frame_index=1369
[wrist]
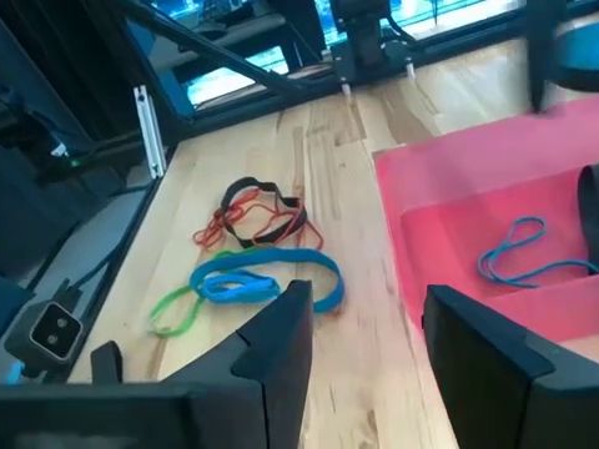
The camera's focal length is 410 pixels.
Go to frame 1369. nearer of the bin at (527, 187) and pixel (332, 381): pixel (332, 381)
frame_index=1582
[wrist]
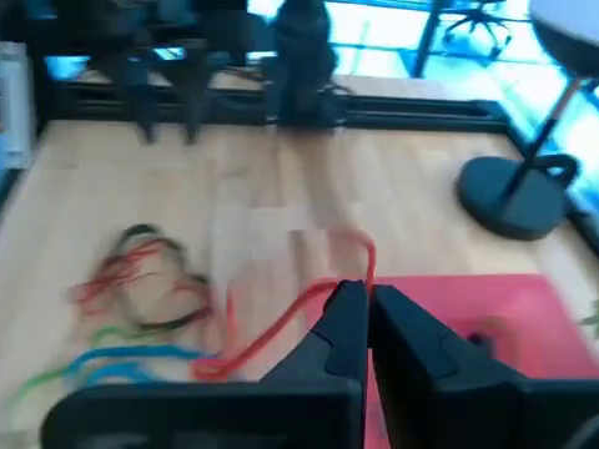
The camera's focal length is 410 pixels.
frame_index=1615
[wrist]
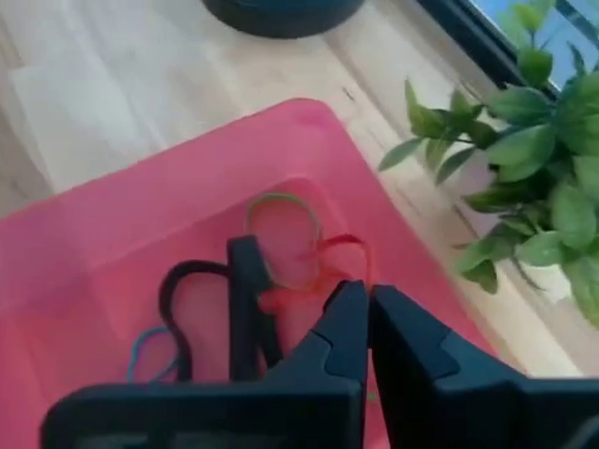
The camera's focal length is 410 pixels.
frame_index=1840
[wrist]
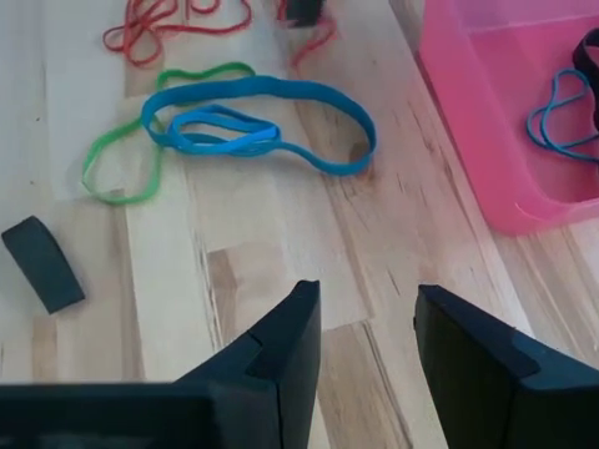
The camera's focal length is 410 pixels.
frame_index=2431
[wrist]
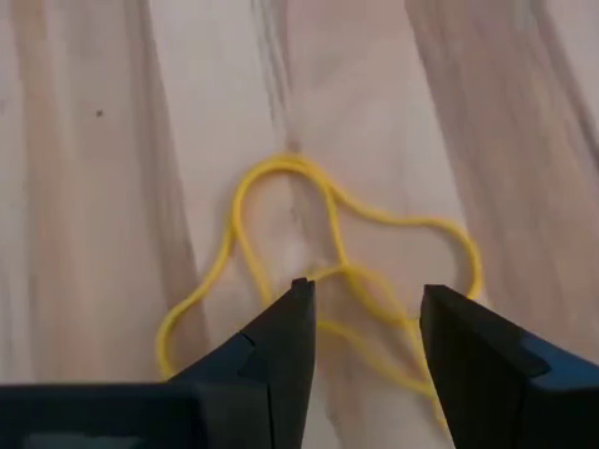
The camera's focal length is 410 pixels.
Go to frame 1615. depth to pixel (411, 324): 7.6 centimetres
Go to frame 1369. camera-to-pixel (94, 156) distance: 76.3 centimetres
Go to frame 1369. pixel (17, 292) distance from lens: 129.9 centimetres
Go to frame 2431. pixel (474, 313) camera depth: 8.0 centimetres
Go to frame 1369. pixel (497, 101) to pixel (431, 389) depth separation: 24.1 centimetres
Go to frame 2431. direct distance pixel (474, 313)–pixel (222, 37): 12.2 centimetres
